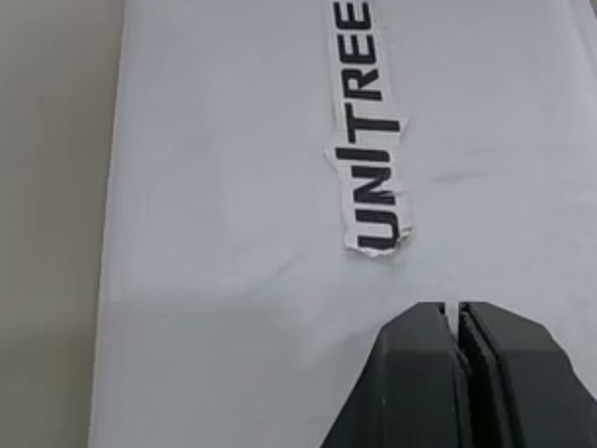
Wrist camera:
Comparing the spot at pixel column 209, row 429 and the spot at pixel column 596, row 45, the more distant object is the spot at pixel column 596, row 45.
distance from the spot at pixel column 313, row 234 to the spot at pixel column 209, row 429 is roughly 3.0 cm
The camera is separated from the spot at pixel column 262, row 61 by 13.0 cm.
The vector from the spot at pixel column 596, row 45 to the spot at pixel column 262, row 61 has a length of 5.4 cm.
In this image, the depth of the spot at pixel column 430, row 170 is roughly 11.2 cm.
